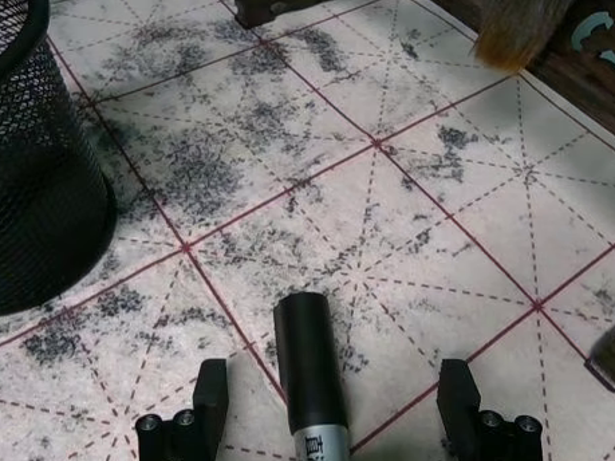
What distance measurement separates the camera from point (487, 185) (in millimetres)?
241

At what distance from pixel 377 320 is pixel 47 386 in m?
0.12

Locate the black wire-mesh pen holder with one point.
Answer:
(3, 196)

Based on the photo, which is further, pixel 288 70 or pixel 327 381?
pixel 288 70

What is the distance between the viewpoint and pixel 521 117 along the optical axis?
268 millimetres

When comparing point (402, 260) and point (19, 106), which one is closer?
point (19, 106)

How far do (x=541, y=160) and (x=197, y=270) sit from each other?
0.17m

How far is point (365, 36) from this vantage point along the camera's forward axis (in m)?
0.30

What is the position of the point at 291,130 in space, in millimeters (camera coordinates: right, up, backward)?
(-8, 49, -257)

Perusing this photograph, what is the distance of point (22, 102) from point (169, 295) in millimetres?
88

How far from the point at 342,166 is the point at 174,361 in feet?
0.37

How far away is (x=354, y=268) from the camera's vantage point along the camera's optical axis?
0.21 m

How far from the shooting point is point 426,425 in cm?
18.1

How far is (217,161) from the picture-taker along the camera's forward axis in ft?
0.80

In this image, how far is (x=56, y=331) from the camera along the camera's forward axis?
0.20 meters

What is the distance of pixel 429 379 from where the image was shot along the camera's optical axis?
7.45 inches

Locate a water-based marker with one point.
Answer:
[308, 370]

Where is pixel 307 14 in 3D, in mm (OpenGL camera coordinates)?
(0, 131, -314)

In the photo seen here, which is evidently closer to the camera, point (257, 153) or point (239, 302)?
point (239, 302)
